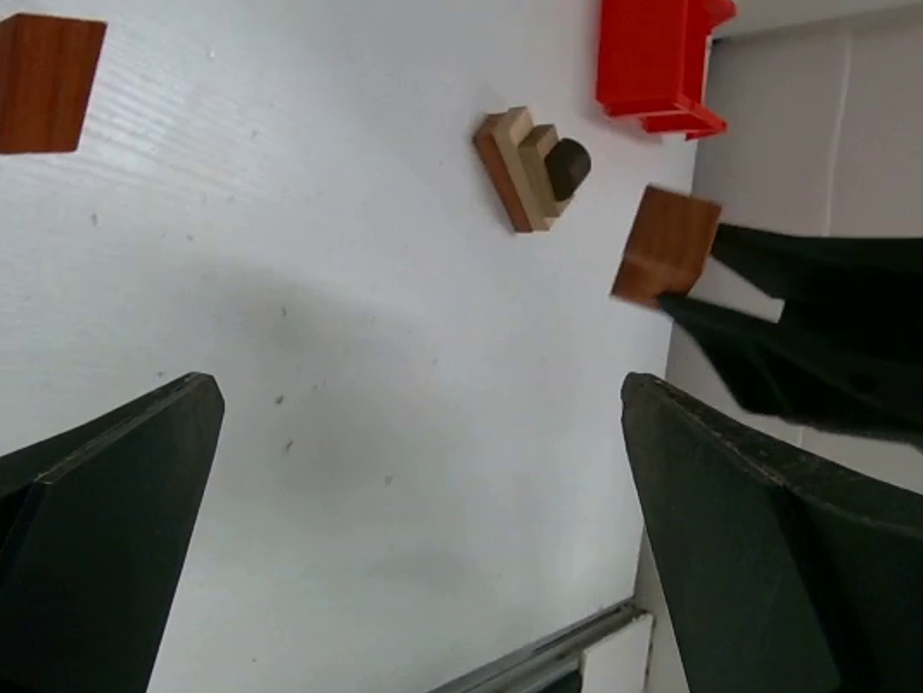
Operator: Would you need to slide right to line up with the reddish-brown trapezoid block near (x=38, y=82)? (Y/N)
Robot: N
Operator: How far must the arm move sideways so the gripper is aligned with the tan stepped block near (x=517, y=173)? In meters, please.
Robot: 0.058 to the right
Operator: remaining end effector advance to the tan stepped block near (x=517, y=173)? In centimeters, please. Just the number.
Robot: 28.9
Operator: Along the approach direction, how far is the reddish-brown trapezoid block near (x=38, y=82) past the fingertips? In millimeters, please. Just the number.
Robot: 125
